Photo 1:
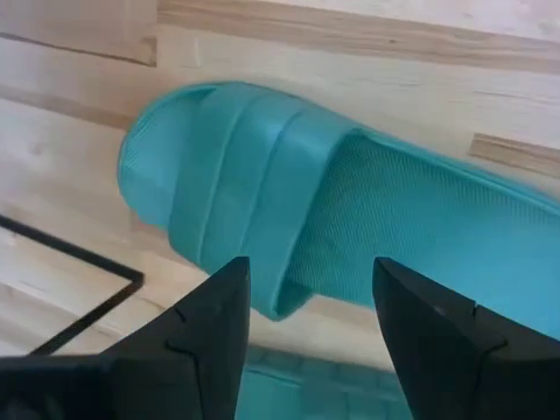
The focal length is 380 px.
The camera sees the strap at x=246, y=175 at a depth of 18.0 centimetres.
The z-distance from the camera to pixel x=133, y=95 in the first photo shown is 24.4 centimetres.
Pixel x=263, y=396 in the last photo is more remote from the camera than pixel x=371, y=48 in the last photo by 6.7 centimetres.
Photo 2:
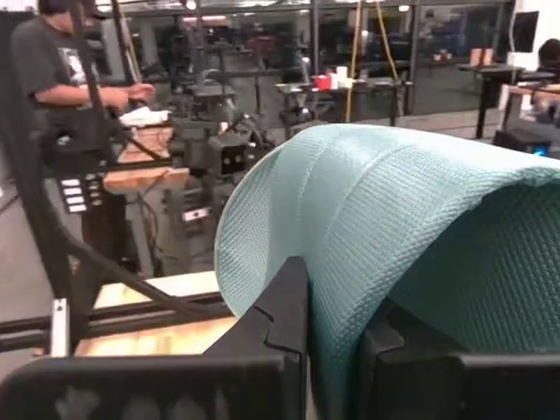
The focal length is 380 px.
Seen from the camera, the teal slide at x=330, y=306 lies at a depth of 8.2 centimetres.
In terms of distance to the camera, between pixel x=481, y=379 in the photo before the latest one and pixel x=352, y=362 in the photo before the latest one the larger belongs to pixel x=352, y=362 in the photo before the latest one.
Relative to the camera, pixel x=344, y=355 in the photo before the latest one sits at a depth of 25.6 centimetres.
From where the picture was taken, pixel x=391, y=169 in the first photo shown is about 19.5 centimetres away.
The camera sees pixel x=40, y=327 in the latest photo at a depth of 80.3 centimetres.
